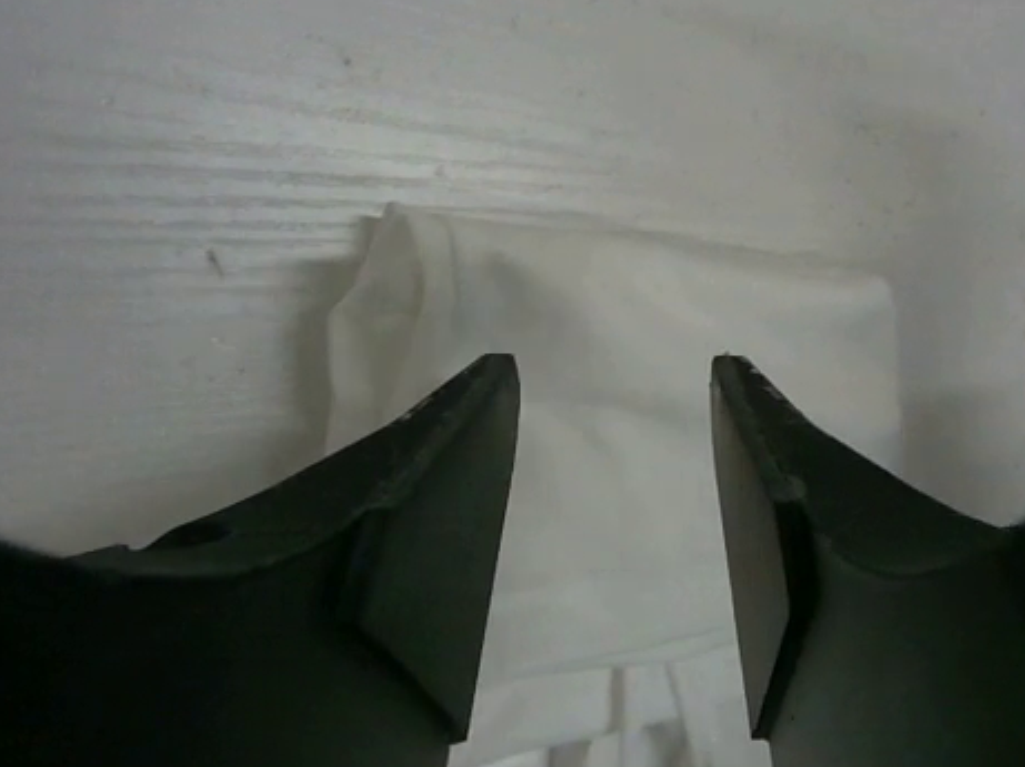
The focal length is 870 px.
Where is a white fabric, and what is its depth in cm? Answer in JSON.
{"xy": [612, 579], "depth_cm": 21.1}
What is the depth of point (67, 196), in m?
0.150
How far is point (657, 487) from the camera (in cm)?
21.9
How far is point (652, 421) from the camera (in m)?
0.216
